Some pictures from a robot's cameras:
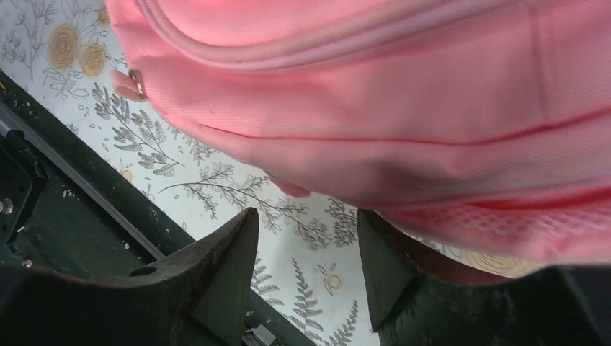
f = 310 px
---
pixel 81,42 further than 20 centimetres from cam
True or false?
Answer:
true
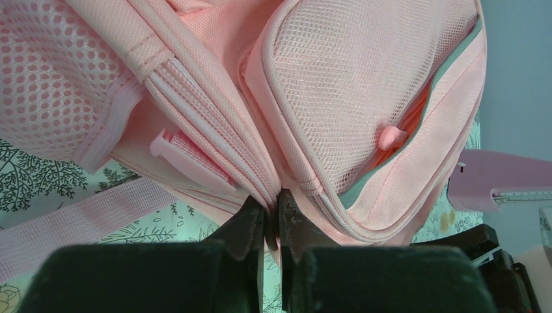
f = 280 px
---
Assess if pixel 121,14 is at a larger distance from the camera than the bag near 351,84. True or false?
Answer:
false
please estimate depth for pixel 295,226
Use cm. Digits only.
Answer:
9.1
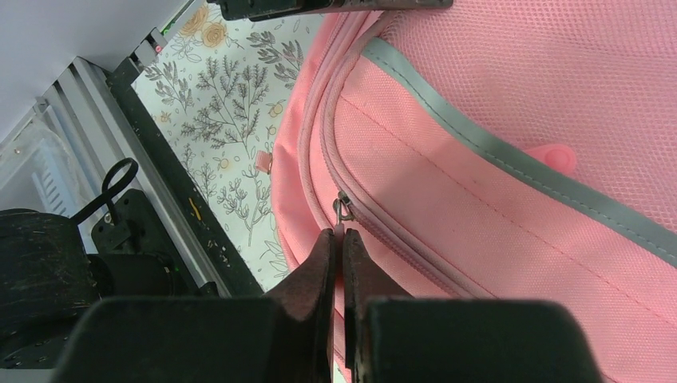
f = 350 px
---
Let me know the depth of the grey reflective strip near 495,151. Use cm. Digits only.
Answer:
13.7
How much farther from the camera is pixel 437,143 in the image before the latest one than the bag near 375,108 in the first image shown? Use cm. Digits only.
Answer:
10.0
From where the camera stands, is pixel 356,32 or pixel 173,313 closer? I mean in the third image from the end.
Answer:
pixel 173,313
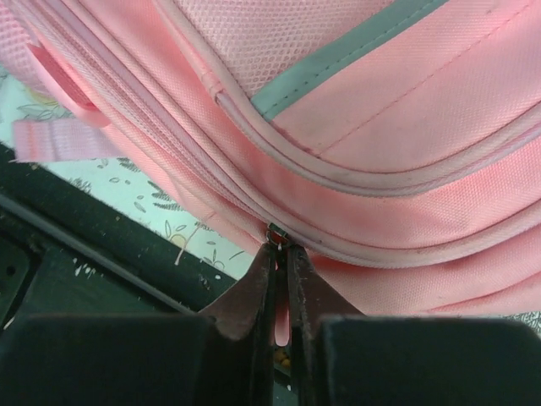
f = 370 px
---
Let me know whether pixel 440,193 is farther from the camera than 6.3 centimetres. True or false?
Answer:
true
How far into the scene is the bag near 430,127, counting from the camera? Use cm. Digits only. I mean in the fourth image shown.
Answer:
12.1
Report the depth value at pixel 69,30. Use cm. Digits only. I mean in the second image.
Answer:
8.3
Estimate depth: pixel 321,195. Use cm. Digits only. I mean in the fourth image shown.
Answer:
13.3
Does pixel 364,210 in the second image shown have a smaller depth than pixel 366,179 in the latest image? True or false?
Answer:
false
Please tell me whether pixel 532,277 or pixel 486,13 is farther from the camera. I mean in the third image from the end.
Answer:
pixel 486,13
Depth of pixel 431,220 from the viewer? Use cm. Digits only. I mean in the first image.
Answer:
10.9
